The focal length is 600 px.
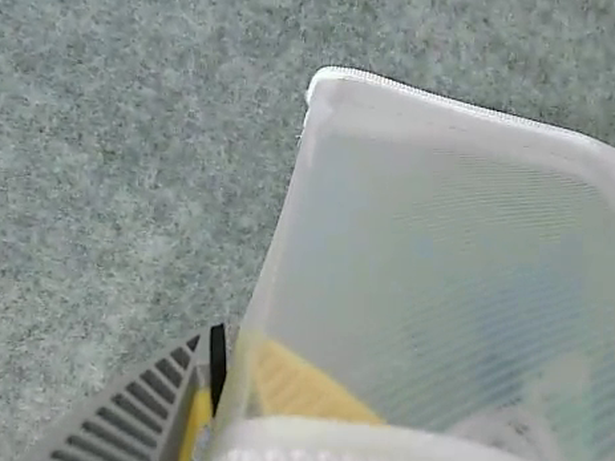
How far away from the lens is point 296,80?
0.232m

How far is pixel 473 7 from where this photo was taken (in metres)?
0.236

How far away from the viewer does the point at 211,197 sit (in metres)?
0.235

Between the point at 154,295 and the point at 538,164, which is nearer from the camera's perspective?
the point at 538,164

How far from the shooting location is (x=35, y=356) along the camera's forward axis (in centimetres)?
23.4

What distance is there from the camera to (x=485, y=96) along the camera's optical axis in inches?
9.50

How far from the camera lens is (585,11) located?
242 millimetres

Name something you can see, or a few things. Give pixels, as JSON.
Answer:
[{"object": "translucent white pouch", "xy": [462, 295]}]

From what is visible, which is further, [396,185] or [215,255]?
[215,255]

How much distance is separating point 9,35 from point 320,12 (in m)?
0.115

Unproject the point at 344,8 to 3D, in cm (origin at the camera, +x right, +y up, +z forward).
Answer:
(1.3, 8.2, 22.9)

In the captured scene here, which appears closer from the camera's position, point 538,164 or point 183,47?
point 538,164

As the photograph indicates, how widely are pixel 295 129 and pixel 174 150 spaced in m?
0.047

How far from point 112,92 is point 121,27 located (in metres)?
0.024

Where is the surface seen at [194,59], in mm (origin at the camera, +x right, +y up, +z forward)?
(-42, 64, 225)

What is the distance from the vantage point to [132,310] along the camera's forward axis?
0.779 feet

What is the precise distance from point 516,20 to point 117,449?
8.79 inches

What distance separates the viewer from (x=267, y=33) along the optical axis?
22.7 cm
